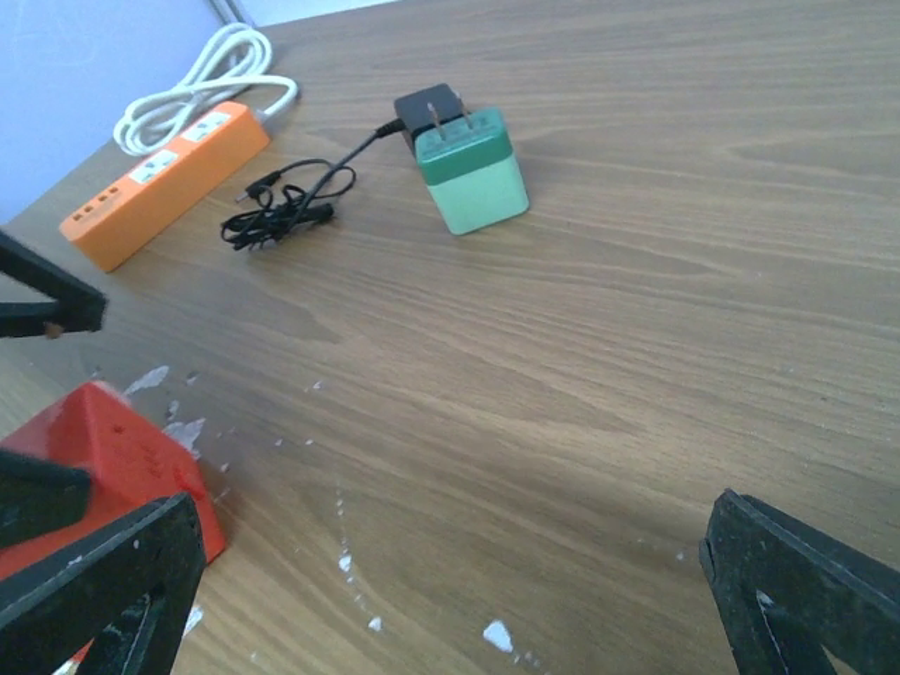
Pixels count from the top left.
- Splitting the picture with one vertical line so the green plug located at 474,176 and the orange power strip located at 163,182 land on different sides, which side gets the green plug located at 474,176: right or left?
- Right
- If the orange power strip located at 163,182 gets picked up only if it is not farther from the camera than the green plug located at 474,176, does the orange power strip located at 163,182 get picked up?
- No
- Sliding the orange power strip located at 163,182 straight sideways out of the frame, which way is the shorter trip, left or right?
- Left
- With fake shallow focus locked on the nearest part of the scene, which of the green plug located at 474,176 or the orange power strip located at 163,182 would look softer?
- The orange power strip
